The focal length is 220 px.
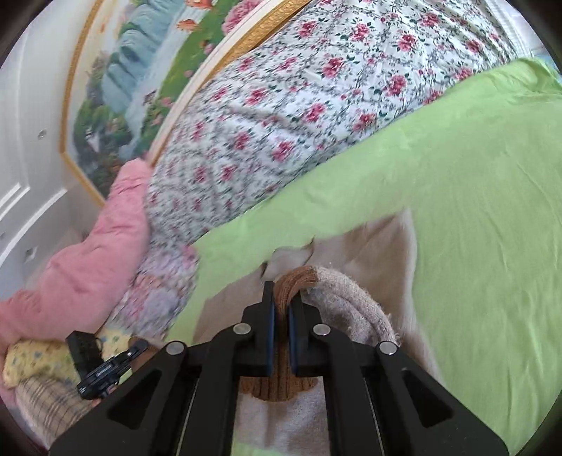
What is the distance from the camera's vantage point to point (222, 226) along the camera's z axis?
681 millimetres

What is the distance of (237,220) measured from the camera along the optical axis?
64.3 centimetres

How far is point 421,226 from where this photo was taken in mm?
249

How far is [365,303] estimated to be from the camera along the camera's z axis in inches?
4.26

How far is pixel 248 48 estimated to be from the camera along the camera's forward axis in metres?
0.50

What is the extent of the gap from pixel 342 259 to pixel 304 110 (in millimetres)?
321

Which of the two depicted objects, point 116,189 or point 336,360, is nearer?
point 336,360

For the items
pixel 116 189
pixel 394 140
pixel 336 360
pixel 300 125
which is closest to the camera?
pixel 336 360

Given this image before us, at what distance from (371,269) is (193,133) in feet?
1.78

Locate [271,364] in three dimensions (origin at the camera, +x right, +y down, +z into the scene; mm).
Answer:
(-2, 47, 65)

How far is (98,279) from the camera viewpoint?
1.871ft

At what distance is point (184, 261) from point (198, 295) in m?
0.18

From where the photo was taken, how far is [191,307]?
628 millimetres

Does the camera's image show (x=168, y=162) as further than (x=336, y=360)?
Yes

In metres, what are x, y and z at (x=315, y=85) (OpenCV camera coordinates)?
(0.083, -0.318, 0.394)

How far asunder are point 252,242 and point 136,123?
84.5cm

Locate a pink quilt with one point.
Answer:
(88, 253)

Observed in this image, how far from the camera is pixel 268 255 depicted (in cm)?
51.4
